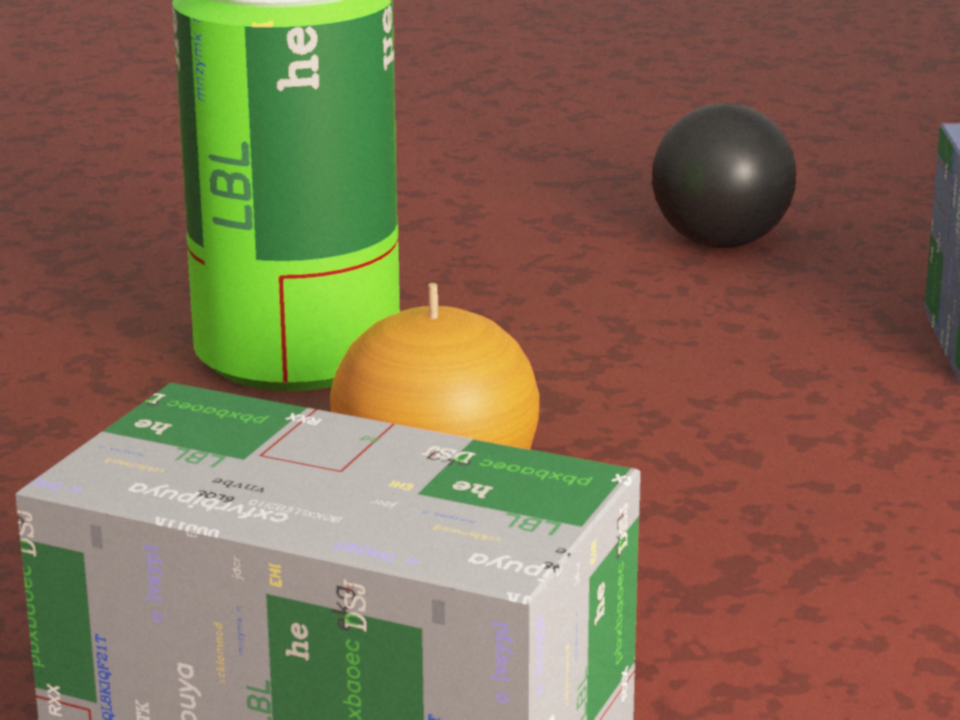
distance from camera to the ball at (724,175) ... 80.9 cm
the point at (398,462)/the point at (309,157) farther from lens ... the point at (309,157)
the point at (430,512) distance from lens ... 47.3 cm
camera-to-point at (378,283) distance ... 71.4 cm
